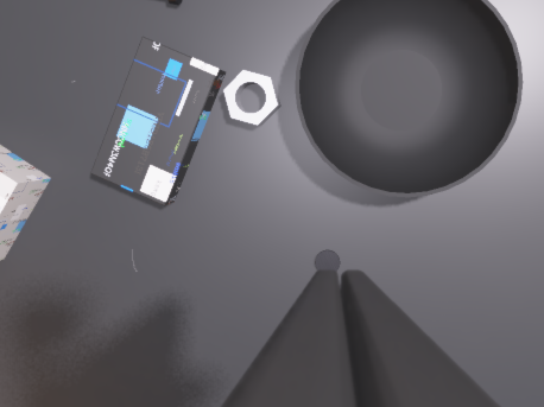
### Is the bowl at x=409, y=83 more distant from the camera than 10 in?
yes

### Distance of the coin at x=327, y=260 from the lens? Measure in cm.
44.2 cm

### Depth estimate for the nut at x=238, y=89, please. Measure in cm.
41.9 cm

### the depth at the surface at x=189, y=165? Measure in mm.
451 mm

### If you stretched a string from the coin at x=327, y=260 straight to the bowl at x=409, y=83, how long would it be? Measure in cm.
15.9 cm

